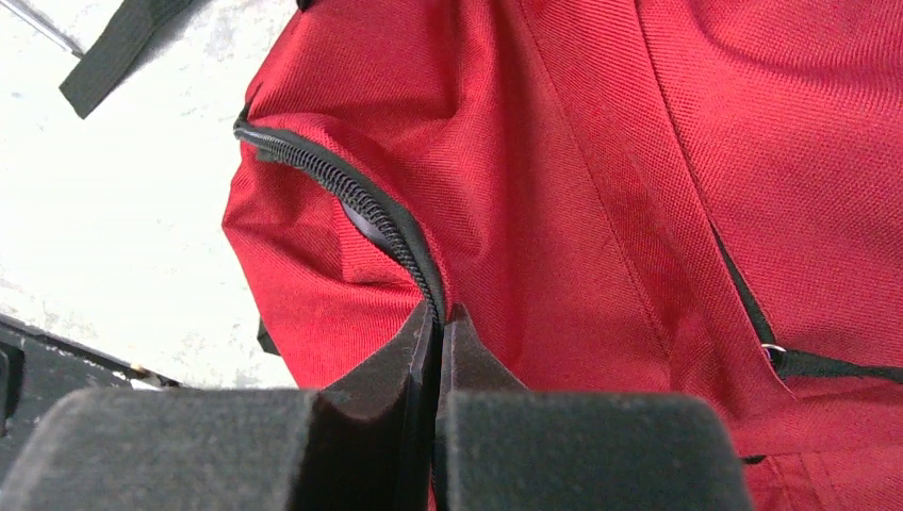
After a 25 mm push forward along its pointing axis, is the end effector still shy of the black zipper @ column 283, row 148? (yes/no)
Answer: yes
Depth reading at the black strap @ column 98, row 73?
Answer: 302 mm
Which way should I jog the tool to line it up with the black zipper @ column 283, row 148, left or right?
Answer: left
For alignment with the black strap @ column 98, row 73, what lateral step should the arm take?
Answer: 234 mm left
